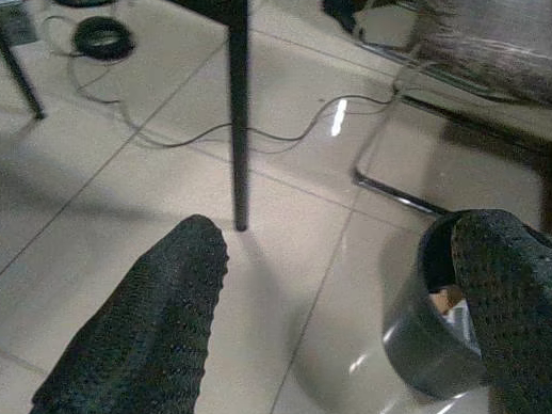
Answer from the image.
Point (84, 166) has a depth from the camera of 0.980 m.
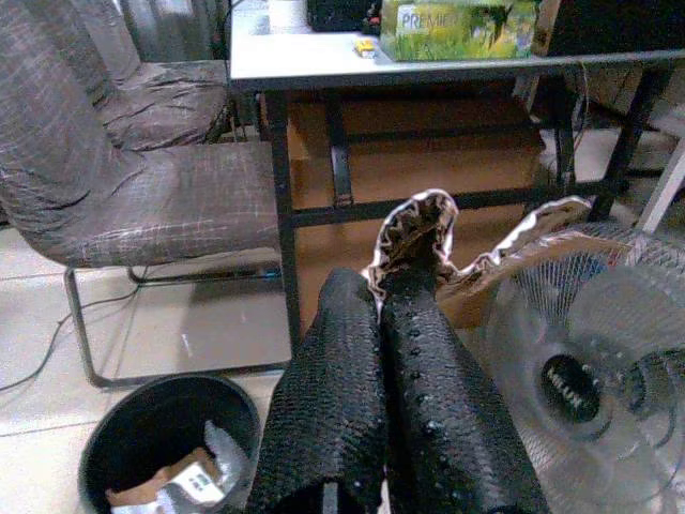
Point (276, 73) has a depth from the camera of 0.524 m.
